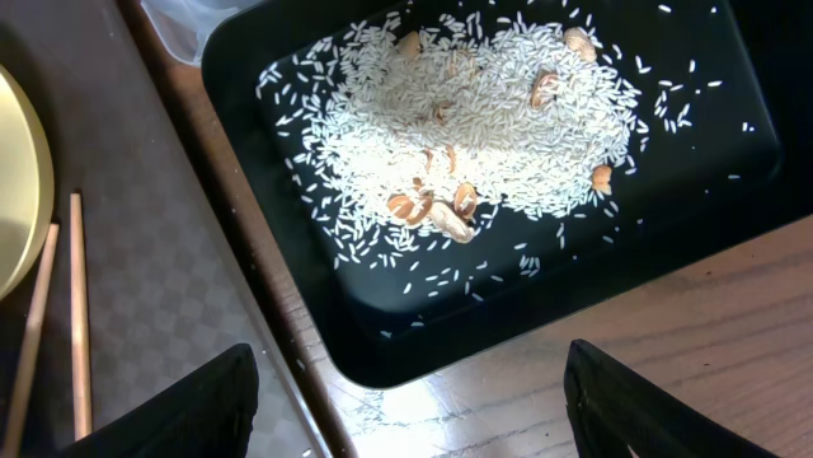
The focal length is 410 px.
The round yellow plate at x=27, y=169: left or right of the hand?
Left.

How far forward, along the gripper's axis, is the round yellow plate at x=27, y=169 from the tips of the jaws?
Approximately 141 millimeters.

